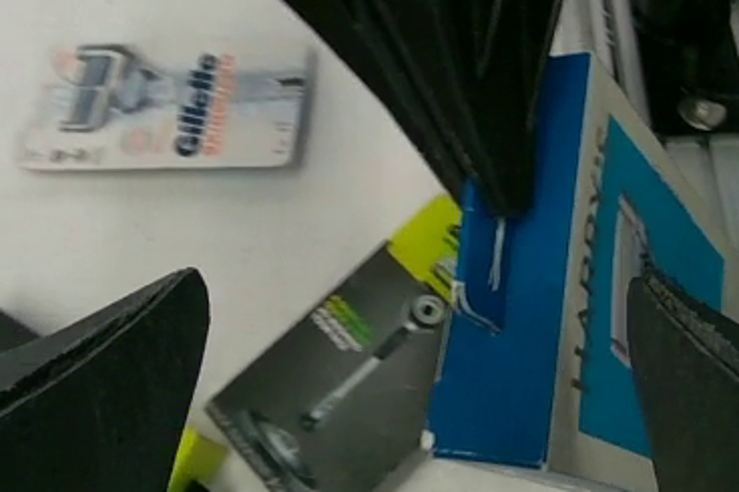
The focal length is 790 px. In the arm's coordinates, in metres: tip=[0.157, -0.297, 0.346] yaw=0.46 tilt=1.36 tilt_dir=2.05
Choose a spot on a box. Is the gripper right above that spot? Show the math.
Box: at (533, 398)
Going straight down, the gripper lands at: (446, 367)
Offset right in the image: about 0.022 m
Offset up in the image: about -0.011 m
Image right, in the arm's axes = (cos(yaw), sin(yaw)) = (cos(0.46), sin(0.46)) = (0.896, 0.444)
Image up, in the arm's axes = (-sin(yaw), cos(yaw)) = (-0.444, 0.896)
Move = offset right * image right + offset up * image up = 0.022 * (0.896, 0.444) + (-0.011) * (-0.444, 0.896) = (0.025, 0.000) m
Goal = tip + move = (0.157, -0.297) + (0.025, 0.000) = (0.182, -0.297) m
Length of the move = sqrt(0.025^2 + 0.000^2) = 0.025 m
Lined up (within 0.02 m)? 0.025 >= 0.02, so no
